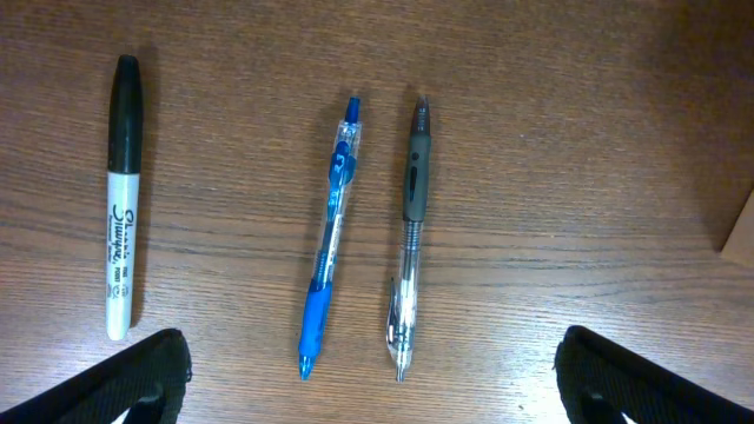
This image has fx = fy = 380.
> Along whichever side is longest, how long is the black-capped white marker? Answer in a sentence.
The overall length of the black-capped white marker works out to 5.4 inches.
